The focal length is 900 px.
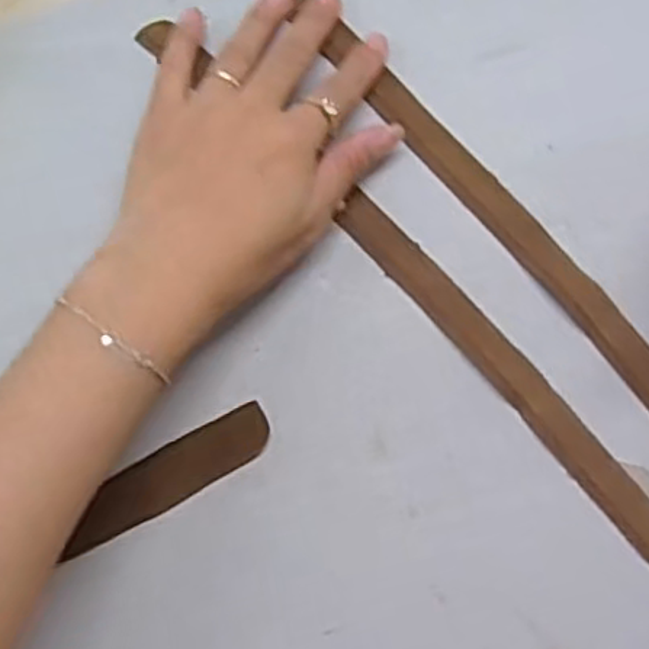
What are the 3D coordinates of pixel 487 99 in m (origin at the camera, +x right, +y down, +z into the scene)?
(0.075, -0.105, 0.408)

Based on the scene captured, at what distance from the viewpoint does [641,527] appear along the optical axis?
0.382 metres

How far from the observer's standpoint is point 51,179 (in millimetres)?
405

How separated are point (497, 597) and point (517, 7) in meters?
0.261

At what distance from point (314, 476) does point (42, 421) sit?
119mm

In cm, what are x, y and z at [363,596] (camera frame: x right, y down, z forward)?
(1.6, 10.7, 38.3)

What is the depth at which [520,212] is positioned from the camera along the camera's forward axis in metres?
0.398

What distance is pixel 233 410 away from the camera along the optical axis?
0.393m

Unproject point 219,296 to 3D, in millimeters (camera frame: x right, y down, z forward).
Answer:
(-40, -12, 352)

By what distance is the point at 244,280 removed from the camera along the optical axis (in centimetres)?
35.8

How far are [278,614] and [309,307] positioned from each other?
124 millimetres

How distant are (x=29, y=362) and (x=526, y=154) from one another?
0.750 feet

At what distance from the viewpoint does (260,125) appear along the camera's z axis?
36.0 centimetres

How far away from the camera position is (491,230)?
39.7 cm

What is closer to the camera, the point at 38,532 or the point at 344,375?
the point at 38,532

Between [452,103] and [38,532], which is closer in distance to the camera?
[38,532]

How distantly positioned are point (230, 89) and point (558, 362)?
0.181 meters

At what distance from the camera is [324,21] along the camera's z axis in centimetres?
40.2

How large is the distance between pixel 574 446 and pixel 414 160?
140mm

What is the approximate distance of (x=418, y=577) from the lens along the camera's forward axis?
0.385m
